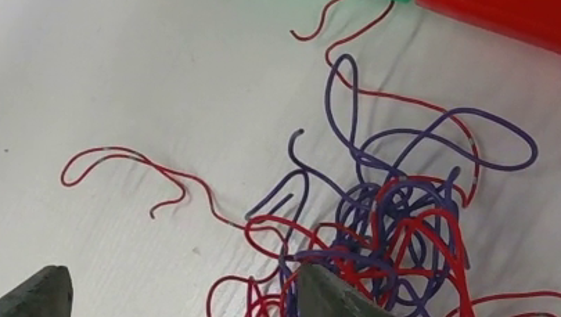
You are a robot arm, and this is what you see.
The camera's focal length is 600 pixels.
[request] Which is farther away in this picture, the spot at pixel (83,299) or the spot at pixel (441,212)?
[reply] the spot at pixel (83,299)
[request] Which has the larger distance to the camera, the spot at pixel (297,78) or the spot at pixel (488,229)?
[reply] the spot at pixel (297,78)
[request] From where this photo was taken, how far away is the spot at pixel (337,60) in centimetres?
[reply] 26.5 cm
[request] Estimate the distance between the camera and the spot at pixel (196,43). (Unit: centimetres)
[reply] 29.2 cm
[request] Tell me if the spot at pixel (366,69) is beyond 57 cm from the camera. Return a boolean.
[reply] false
[request] In the actual world, the spot at pixel (196,43) is how far from the spot at pixel (366,69) in centimetres?
[reply] 8.4 cm
